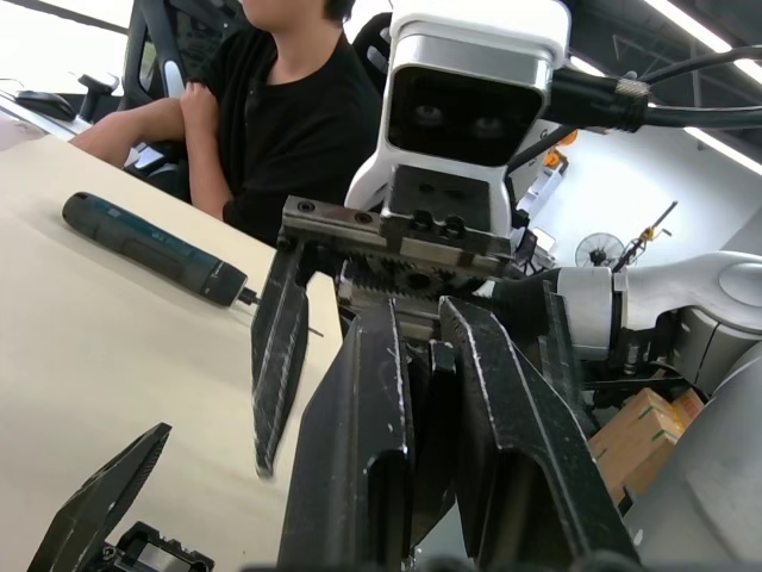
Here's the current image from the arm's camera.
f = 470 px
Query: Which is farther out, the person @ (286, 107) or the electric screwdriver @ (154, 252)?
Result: the person
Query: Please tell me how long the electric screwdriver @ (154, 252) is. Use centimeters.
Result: around 17.6 cm
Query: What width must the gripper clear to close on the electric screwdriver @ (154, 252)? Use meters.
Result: around 0.039 m
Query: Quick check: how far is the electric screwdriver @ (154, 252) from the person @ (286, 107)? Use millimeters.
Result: around 516 mm
